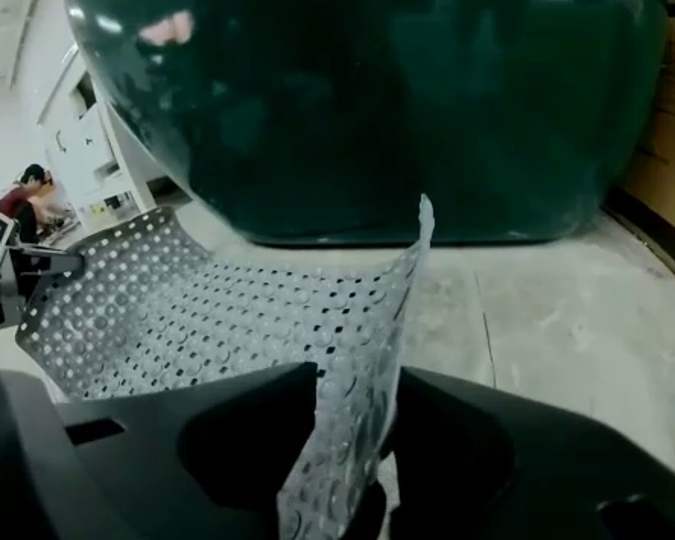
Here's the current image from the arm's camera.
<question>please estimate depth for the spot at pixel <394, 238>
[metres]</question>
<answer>~0.378m.</answer>
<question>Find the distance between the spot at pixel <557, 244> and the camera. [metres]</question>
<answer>~0.308m.</answer>
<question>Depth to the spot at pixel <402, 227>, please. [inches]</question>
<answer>~14.0in.</answer>
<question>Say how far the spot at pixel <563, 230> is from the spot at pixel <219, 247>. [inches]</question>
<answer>~28.0in.</answer>
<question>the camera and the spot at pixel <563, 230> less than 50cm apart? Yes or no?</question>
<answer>Yes.</answer>
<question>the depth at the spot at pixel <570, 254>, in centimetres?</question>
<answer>~28.2cm.</answer>
